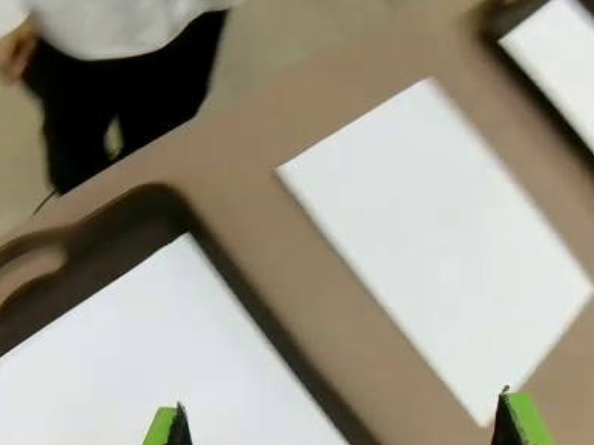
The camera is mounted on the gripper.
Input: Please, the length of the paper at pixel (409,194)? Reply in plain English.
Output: Physically, the paper at pixel (409,194) is about 29.7 cm in length.
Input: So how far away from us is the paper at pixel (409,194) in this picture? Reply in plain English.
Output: The camera is separated from the paper at pixel (409,194) by 51.8 cm.
